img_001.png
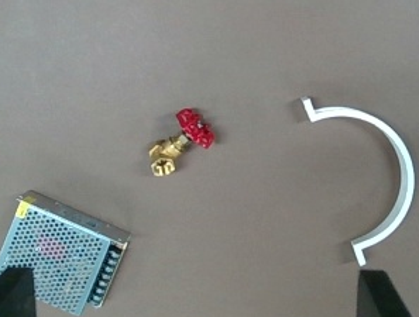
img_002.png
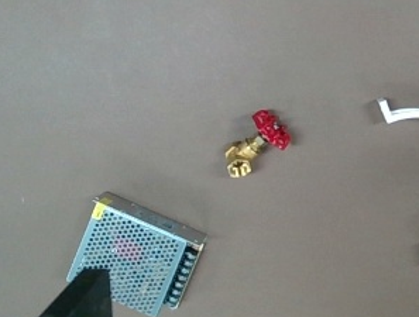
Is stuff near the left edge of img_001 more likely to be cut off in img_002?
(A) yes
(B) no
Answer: B
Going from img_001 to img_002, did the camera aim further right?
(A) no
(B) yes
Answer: A
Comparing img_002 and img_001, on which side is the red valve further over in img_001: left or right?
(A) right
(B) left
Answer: B
